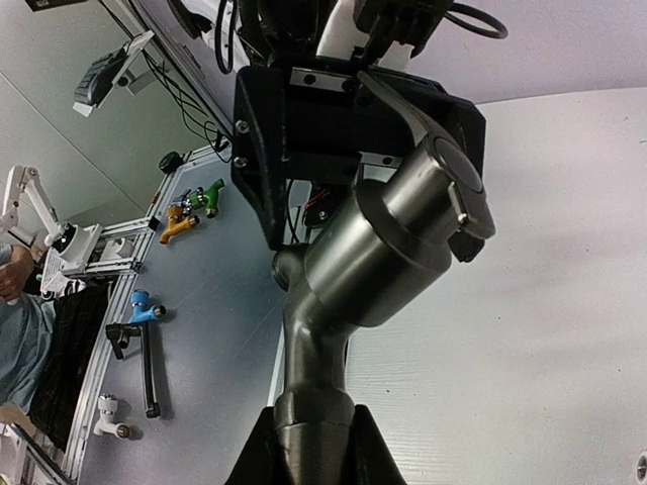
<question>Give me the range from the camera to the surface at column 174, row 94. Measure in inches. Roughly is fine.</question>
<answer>28 inches.</answer>
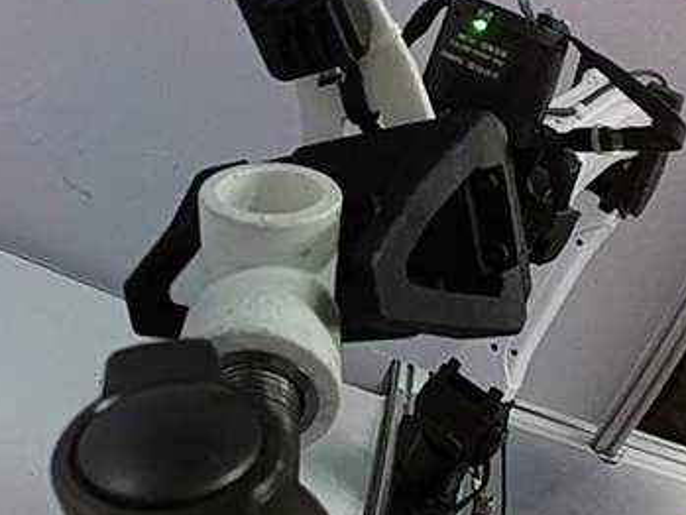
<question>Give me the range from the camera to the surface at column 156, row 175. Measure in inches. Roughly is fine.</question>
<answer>30 inches.</answer>
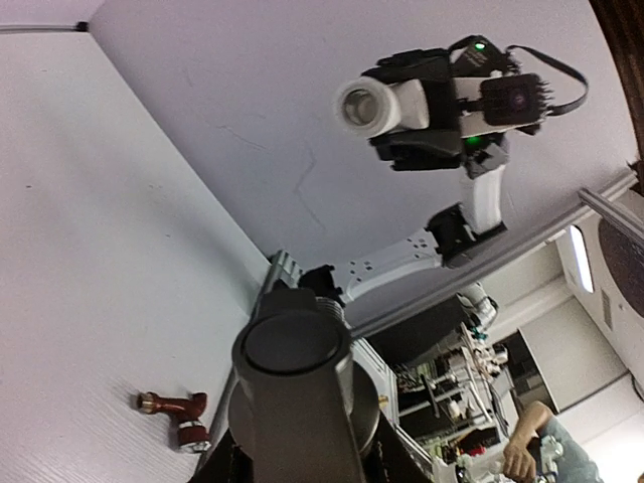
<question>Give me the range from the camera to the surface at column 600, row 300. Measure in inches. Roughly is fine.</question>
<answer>135 inches.</answer>
